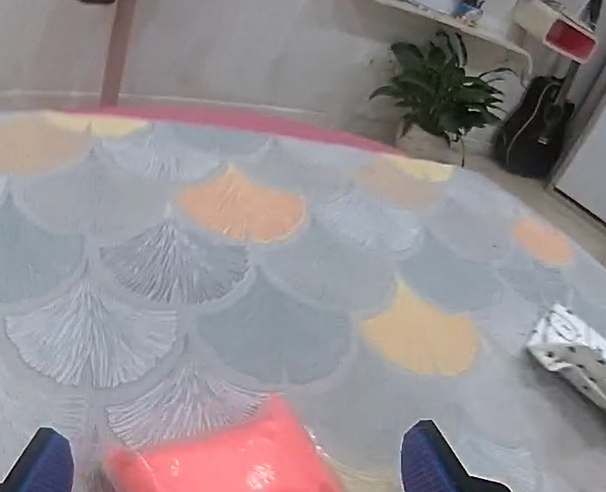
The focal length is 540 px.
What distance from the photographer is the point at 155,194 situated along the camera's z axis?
0.224 m

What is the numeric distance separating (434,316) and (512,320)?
50mm

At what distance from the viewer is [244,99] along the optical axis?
72.29 inches

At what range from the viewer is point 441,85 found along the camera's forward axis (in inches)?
73.60

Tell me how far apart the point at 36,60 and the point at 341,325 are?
155.7cm

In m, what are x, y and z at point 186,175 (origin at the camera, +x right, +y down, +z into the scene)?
(-0.052, -0.033, 0.240)

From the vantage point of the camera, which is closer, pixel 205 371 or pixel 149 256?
pixel 205 371

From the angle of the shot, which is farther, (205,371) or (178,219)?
(178,219)

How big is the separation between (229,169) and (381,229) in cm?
7.8

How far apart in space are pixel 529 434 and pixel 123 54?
1429mm

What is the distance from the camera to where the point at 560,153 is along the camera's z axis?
8.364 ft

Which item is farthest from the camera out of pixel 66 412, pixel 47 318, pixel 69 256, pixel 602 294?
pixel 602 294

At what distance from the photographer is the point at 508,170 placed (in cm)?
250.3

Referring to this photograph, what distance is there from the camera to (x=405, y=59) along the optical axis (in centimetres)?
188.4

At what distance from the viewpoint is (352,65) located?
1903mm

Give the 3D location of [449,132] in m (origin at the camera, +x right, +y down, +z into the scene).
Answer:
(0.550, -0.427, 1.942)

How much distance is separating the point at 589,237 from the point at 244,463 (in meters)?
2.616

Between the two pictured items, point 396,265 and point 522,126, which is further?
point 522,126

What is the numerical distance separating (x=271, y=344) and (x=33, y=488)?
0.112 meters

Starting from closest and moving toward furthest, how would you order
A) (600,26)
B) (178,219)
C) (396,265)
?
(178,219), (396,265), (600,26)

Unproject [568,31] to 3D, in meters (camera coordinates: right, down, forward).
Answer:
(1.165, -0.942, 2.017)

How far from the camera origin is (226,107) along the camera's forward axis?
182.0 cm

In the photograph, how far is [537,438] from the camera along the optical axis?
0.202 m
